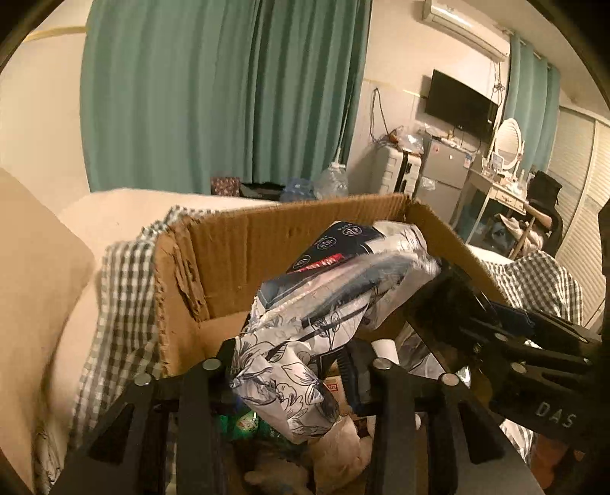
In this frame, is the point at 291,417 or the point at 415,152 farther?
the point at 415,152

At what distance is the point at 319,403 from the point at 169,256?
0.12 m

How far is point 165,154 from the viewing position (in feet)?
2.93

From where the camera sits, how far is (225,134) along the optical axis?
1534mm

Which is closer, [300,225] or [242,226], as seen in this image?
[242,226]

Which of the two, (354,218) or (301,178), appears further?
(301,178)

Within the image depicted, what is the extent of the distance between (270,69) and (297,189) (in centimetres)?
112.4

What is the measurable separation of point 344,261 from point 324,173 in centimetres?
157.5

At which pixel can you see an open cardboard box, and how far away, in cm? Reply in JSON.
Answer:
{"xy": [290, 232], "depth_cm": 21.3}

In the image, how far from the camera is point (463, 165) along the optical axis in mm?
1349

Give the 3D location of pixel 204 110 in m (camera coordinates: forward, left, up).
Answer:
(1.022, 0.503, 0.822)

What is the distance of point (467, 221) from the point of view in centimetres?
163.1

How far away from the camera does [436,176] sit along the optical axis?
142.9 centimetres

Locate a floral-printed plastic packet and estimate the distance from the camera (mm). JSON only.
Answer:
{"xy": [328, 305], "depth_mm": 87}

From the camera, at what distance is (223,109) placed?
137.1cm

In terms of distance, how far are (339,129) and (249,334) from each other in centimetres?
204.4

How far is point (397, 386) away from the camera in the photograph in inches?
2.48

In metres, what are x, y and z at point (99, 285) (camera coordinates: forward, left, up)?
(0.293, 0.334, -0.043)

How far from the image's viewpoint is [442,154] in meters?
1.33
